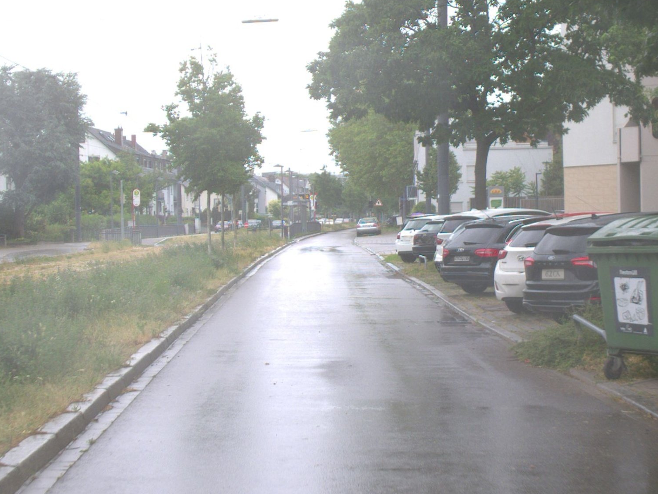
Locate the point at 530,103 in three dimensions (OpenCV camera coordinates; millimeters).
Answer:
(5555, -3916, 41634)

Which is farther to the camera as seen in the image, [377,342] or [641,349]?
[377,342]

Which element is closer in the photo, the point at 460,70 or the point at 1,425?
the point at 1,425

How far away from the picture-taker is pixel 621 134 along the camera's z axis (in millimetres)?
60070

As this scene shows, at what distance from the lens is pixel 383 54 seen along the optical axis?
131 ft

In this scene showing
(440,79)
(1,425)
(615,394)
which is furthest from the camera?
(440,79)

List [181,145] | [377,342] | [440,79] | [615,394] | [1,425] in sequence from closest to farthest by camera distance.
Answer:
[1,425]
[615,394]
[377,342]
[440,79]
[181,145]

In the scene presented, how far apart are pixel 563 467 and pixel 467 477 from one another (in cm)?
68

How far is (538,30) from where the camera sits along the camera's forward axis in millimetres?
38975

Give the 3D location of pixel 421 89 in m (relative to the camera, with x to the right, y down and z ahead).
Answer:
(2.53, -4.27, 41.19)

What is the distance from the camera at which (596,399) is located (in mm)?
12692

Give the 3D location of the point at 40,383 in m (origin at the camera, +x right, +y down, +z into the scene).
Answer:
(-2.29, 1.07, 11.93)

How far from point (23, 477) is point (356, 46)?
1344 inches

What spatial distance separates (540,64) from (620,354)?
27.8 metres

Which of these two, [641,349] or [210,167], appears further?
[210,167]

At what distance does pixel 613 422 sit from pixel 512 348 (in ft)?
21.0

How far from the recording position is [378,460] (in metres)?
9.51

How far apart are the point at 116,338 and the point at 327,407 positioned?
5.11 m

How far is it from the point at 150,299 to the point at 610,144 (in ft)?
136

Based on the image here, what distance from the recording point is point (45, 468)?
917 centimetres

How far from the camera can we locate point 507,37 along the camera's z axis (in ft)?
147

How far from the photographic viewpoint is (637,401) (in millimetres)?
12538

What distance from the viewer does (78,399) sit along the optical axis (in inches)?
455
